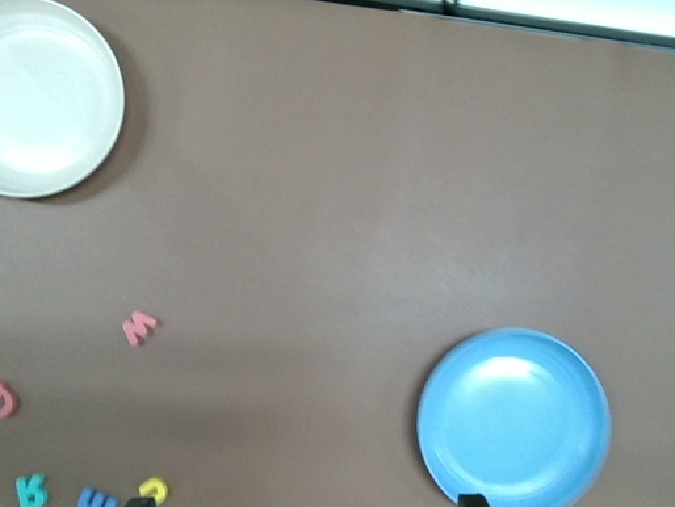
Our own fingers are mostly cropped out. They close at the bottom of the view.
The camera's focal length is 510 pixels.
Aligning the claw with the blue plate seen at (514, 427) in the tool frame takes 8 in right and 4 in down.
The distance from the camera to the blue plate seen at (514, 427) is 21 in.
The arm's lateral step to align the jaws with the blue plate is 8 in right.
